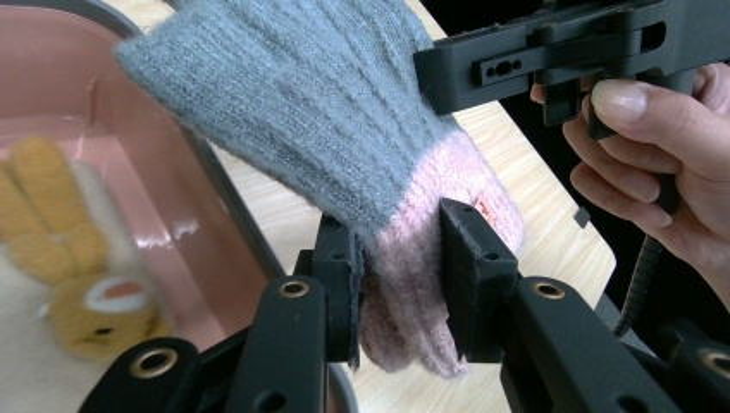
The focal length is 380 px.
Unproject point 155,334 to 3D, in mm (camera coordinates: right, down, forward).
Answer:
(-100, 61, 177)

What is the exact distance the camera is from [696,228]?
17.5 centimetres

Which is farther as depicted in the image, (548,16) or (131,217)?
(131,217)

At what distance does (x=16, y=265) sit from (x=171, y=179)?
0.079 meters

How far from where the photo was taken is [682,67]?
4.85 inches

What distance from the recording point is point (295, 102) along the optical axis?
0.272 feet

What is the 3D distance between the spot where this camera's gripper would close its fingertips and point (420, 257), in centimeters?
2.3

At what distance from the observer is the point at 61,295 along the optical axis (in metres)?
0.159

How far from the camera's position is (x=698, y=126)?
0.452 feet

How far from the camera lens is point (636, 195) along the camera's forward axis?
0.587 ft

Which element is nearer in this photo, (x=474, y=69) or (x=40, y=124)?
(x=474, y=69)

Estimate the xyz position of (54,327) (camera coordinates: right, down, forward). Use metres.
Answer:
(-0.128, 0.050, 0.153)

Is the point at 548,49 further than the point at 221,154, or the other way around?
the point at 221,154

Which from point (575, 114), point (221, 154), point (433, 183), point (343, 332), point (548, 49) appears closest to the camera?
point (343, 332)

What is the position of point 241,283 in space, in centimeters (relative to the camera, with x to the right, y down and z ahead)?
(-6.4, 4.0, 19.4)

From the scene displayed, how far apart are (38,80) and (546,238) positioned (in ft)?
1.685

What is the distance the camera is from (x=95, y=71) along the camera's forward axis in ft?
0.713

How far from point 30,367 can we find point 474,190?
18.1 cm

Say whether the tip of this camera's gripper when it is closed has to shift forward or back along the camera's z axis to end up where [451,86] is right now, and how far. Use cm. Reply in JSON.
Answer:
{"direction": "forward", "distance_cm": 2.2}

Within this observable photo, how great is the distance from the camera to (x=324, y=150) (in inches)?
3.31

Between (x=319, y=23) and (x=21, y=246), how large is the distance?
0.546 feet

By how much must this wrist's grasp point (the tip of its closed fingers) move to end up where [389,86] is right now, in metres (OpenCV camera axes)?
(-0.001, -0.049, 0.016)

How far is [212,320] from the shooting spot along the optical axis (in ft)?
0.751

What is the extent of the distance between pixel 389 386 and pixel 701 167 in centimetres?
22.4

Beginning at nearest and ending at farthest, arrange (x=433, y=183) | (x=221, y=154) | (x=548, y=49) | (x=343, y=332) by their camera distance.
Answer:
(x=343, y=332) → (x=433, y=183) → (x=548, y=49) → (x=221, y=154)

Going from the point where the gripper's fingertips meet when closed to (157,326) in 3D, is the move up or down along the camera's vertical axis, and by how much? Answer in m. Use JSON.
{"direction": "down", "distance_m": 0.050}

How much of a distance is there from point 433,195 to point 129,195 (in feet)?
0.720
